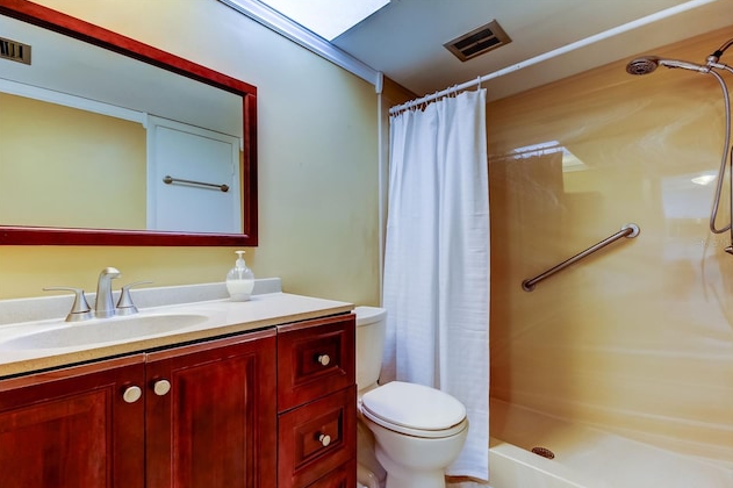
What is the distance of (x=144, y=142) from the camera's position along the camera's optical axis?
1086 mm

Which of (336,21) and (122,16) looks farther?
(336,21)

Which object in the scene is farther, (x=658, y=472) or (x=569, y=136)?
(x=569, y=136)

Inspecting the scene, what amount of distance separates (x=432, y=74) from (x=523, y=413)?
2193 millimetres

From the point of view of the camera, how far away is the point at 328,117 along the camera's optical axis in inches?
65.9

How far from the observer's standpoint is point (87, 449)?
0.59 meters

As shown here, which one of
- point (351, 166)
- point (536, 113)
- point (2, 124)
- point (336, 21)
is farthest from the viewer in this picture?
point (536, 113)

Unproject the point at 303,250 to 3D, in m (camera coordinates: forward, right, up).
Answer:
(1.53, -0.30, -0.03)

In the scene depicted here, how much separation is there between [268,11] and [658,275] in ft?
7.72

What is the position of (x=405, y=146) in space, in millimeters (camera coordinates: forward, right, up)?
(1892, 232, 568)

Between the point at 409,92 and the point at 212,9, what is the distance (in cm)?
128

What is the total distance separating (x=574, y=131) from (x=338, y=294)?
1753 millimetres

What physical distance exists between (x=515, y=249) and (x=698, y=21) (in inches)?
55.0

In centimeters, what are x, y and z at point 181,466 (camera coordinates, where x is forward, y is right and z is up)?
(68, -39, -47)

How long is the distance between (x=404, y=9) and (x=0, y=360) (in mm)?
1688

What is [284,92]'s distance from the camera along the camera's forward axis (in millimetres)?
1478

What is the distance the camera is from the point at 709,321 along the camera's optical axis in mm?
1634

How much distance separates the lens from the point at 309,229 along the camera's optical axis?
1.56 m

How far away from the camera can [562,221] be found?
205cm

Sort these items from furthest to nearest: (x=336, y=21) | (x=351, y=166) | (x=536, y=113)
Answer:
(x=536, y=113)
(x=351, y=166)
(x=336, y=21)

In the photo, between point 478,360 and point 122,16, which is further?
point 478,360

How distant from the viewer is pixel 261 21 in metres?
1.39

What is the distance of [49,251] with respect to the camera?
0.92 metres
